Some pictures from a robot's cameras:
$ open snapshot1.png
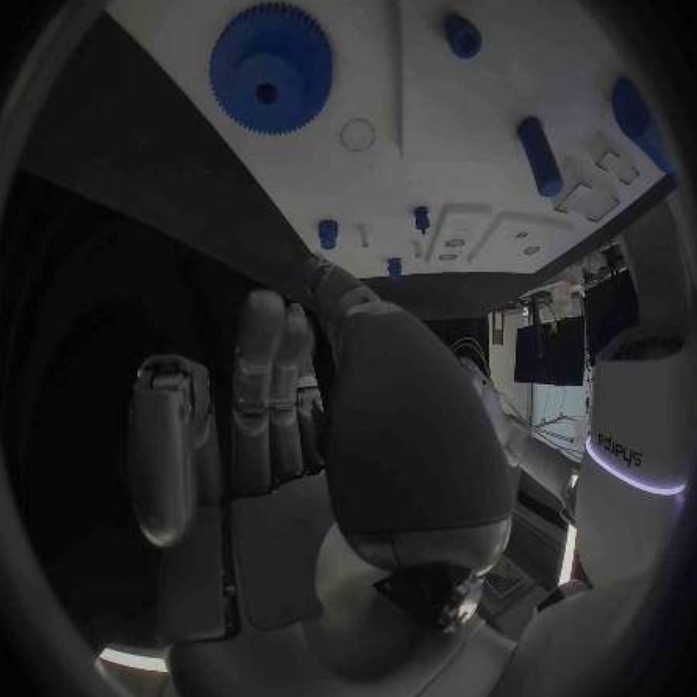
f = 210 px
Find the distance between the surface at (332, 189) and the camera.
about 162 mm

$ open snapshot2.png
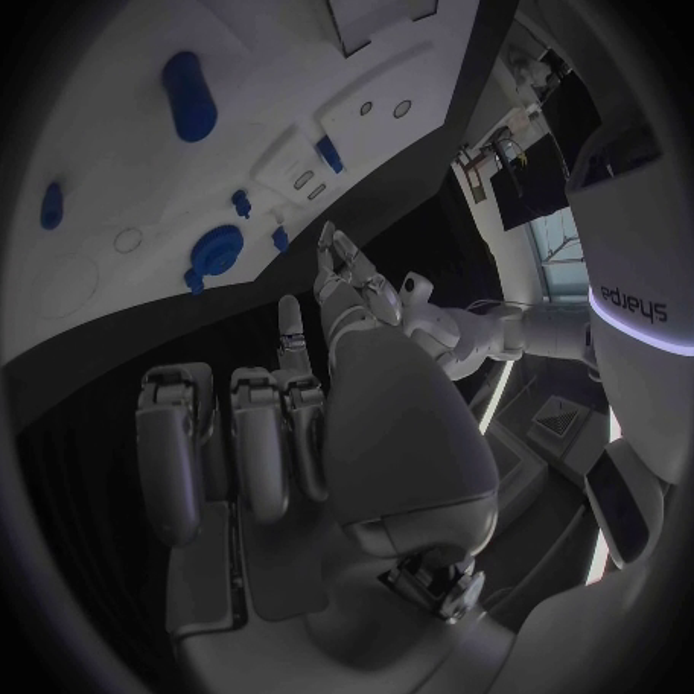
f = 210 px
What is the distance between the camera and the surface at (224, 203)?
about 144 mm

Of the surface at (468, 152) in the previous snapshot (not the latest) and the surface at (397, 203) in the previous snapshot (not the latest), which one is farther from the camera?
the surface at (397, 203) in the previous snapshot (not the latest)

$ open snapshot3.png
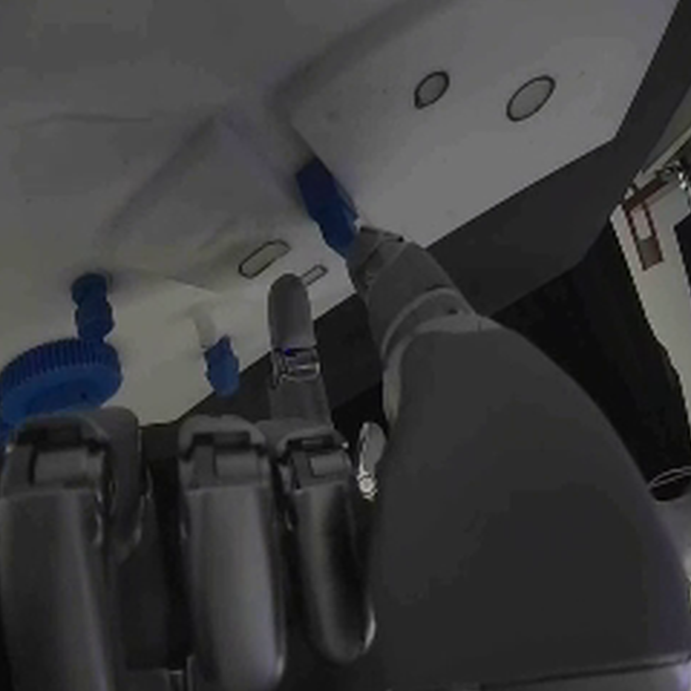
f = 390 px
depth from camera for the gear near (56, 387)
about 141 mm

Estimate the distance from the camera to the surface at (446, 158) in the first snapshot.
about 111 mm

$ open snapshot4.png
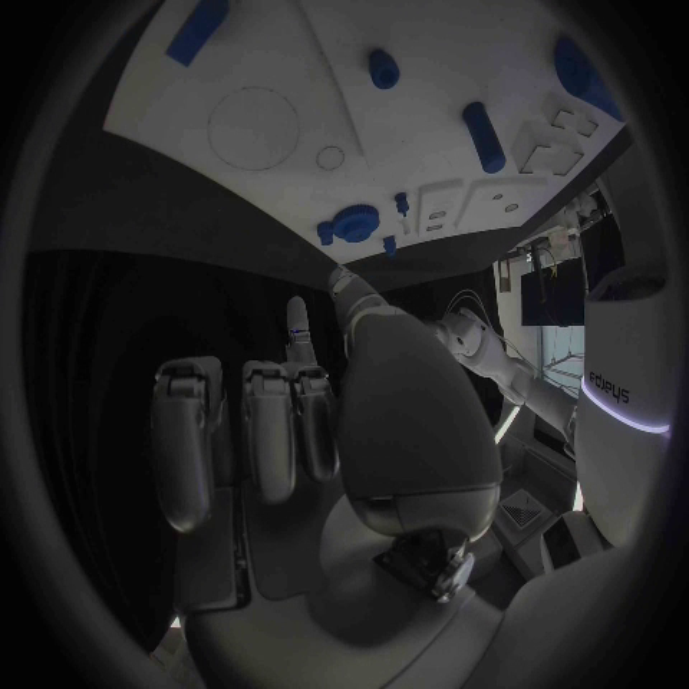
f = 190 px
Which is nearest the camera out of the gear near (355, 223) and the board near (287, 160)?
the board

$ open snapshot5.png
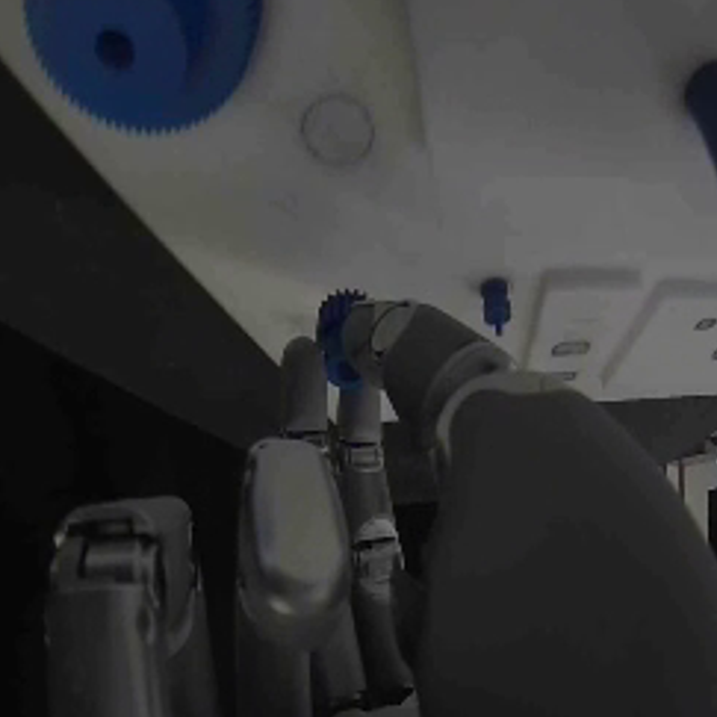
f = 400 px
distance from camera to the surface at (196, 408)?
about 328 mm

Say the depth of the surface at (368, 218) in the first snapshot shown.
about 203 mm

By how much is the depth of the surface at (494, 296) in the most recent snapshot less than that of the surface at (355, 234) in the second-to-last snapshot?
47 mm

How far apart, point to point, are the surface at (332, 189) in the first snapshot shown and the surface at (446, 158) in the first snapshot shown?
about 95 mm

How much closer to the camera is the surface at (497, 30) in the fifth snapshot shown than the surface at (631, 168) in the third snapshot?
184 mm

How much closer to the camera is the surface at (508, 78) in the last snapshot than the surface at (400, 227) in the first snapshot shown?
127 mm

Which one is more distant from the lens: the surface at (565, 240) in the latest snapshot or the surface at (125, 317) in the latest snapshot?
the surface at (125, 317) in the latest snapshot

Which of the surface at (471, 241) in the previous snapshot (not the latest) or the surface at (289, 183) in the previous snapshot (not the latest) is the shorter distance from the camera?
the surface at (289, 183) in the previous snapshot (not the latest)

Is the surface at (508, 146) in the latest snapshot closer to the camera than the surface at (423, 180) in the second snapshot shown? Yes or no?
yes

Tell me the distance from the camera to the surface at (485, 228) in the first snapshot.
about 198 mm

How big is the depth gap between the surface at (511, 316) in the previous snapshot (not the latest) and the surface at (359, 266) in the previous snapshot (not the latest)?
about 1756 mm

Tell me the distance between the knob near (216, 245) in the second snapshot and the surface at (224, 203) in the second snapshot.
about 40 mm

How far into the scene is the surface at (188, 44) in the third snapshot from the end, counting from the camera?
about 74 mm

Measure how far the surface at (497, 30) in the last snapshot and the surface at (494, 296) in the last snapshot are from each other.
about 112 mm

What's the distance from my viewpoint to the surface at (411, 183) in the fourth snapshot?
about 168 mm

